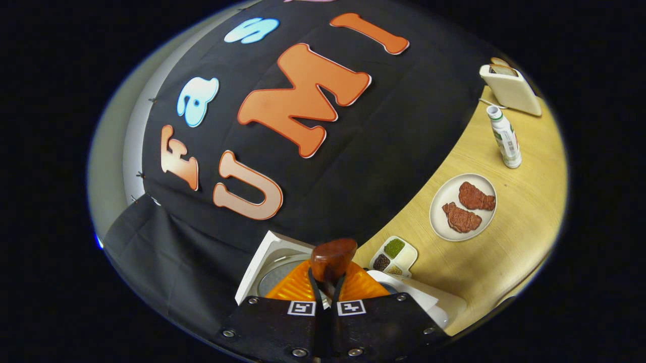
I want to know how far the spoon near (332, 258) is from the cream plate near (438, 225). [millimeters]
411 millimeters

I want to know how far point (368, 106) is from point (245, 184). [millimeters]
545 millimeters

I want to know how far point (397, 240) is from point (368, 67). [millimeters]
634 millimeters

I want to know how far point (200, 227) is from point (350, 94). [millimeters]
1041 millimeters

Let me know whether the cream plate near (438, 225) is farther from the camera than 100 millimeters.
Yes

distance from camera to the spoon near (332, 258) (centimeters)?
9.2 centimeters

